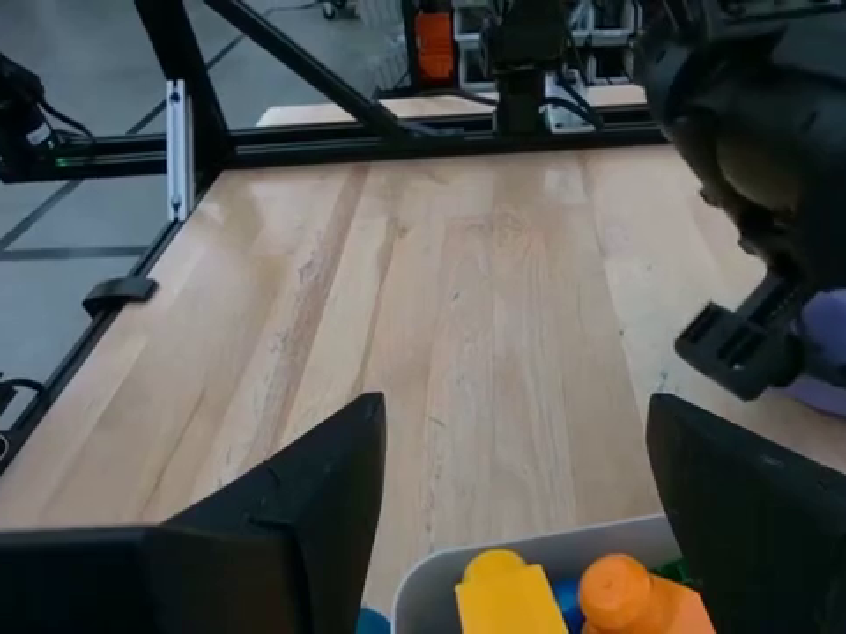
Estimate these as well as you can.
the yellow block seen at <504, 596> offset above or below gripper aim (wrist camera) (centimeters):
9.8 down
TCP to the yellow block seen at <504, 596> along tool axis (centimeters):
5.0
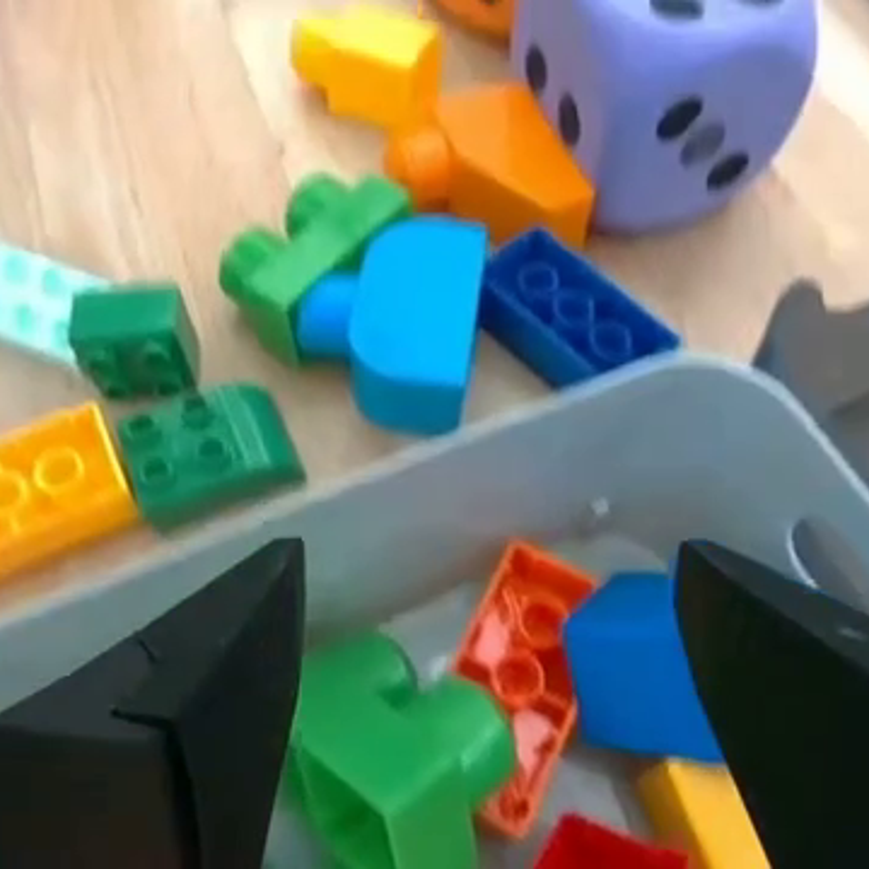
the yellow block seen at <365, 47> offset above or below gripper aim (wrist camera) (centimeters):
9.2 up
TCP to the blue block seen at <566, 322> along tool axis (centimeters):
14.7
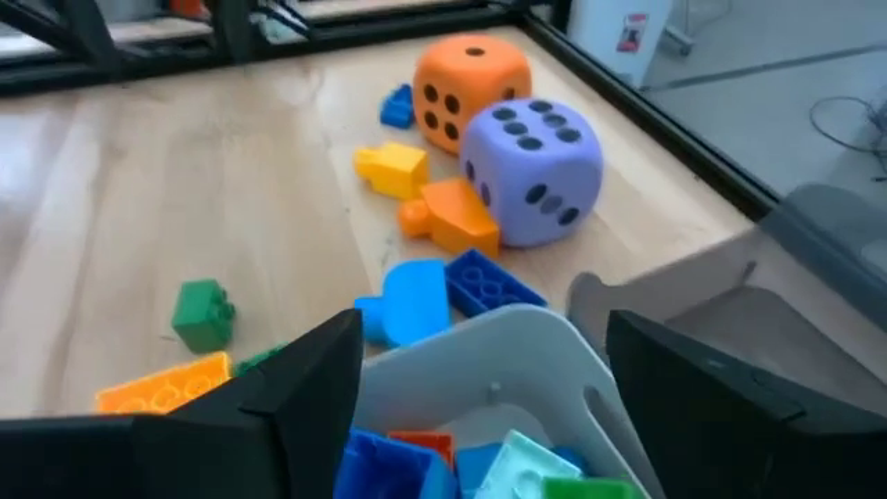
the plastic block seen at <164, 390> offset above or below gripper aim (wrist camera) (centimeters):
9.2 down
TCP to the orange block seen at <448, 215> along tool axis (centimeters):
20.3
